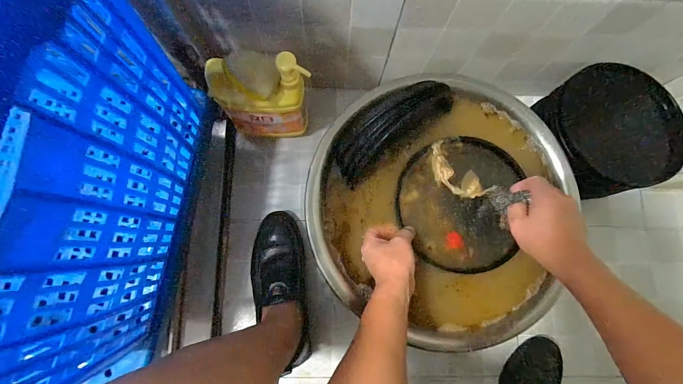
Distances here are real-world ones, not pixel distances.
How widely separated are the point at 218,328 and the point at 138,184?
386mm

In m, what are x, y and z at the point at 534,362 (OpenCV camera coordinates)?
(0.368, 0.325, 0.611)

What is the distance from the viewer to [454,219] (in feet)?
1.834

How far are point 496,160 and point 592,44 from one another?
0.867ft

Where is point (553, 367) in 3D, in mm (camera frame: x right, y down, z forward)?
(404, 335, 611)

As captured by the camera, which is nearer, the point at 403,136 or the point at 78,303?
the point at 78,303

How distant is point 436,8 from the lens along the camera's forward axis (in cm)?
47.3

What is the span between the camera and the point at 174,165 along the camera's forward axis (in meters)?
0.414

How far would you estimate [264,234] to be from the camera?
630mm

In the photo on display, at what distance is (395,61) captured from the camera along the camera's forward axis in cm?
59.9

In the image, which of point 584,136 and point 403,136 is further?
point 584,136

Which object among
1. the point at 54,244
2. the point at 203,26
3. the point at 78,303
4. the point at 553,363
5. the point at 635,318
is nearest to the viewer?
the point at 54,244

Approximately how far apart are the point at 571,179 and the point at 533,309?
23.4 centimetres

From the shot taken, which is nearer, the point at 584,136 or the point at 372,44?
the point at 372,44

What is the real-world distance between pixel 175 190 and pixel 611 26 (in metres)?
0.722

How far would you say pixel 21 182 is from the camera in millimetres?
205

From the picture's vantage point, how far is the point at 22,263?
0.721 ft

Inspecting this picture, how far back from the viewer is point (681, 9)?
19.28 inches

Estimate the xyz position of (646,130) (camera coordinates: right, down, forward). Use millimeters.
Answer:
(576, -117, 606)

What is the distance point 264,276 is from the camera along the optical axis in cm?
59.4

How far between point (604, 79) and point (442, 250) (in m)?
0.471

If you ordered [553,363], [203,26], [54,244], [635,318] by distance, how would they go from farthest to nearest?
[553,363]
[203,26]
[635,318]
[54,244]

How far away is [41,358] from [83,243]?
0.089 metres
